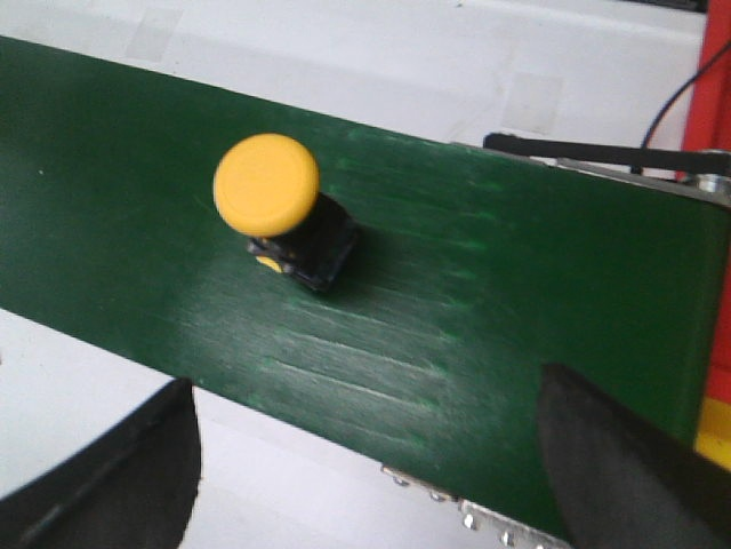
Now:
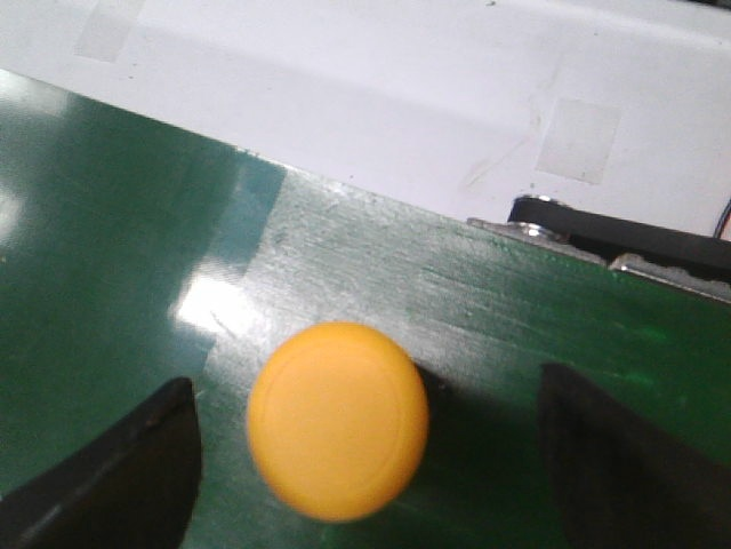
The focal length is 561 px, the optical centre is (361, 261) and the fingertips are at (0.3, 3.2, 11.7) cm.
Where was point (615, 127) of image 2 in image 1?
[559, 92]
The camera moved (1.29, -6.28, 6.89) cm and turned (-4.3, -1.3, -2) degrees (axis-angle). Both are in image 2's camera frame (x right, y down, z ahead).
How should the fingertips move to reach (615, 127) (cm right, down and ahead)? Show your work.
In image 1: (559, 92)
Lens distortion: small
Corrected for the turn = (559, 92) rotated by (4.3, 1.3, 2) degrees = (586, 51)
Shift in y = 51 - 127 = -76 px
Pixels from centre = 51 - 261 = -210 px
Depth = (focal length * move down - pixels from centre * move ahead) / shift = (561 * (-6.28) - (-210) * 6.89) / (-76) = (-3523.08 - (-1446.9)) / (-76) = -2076.18 / (-76) = 27.3 cm
Right of the camera ≈ 12.2 cm
Down from the camera ≈ -6.4 cm
From the fingertips = (right, down, depth) - fingertips = (12.2, -6.4, 27.3) - (0.3, 3.2, 11.7) = (11.9, -9.6, 15.6) cm
Between the fingers? no
